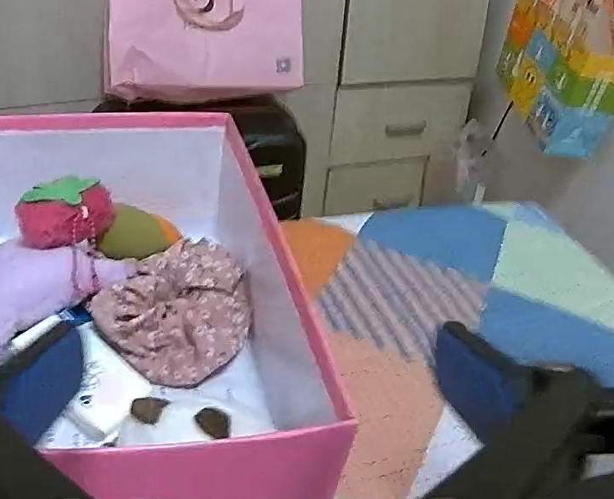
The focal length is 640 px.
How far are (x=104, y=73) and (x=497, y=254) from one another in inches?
31.31

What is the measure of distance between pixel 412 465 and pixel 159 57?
783mm

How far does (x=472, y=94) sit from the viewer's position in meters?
1.410

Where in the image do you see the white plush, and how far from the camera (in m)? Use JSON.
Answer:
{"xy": [160, 420], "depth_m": 0.274}

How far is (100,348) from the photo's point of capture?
0.352 m

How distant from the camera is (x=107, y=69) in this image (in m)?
0.938

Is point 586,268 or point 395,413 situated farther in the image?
point 586,268

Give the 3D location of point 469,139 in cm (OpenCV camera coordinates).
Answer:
(36.8, -24.2, 139.8)

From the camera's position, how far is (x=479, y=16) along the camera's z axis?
4.237ft

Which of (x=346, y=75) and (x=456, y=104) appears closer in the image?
(x=346, y=75)

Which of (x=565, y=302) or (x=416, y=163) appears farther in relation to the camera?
(x=416, y=163)

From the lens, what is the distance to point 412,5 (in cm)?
121.8

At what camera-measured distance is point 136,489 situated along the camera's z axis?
21.9 centimetres

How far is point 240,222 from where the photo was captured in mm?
420

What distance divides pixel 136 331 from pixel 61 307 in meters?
0.047

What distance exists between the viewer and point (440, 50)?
4.275 feet

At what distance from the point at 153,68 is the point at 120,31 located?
0.079 m

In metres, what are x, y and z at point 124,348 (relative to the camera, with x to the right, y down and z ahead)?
(-0.106, 0.060, 0.365)

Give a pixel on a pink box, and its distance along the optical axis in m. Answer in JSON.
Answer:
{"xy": [212, 471], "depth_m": 0.224}
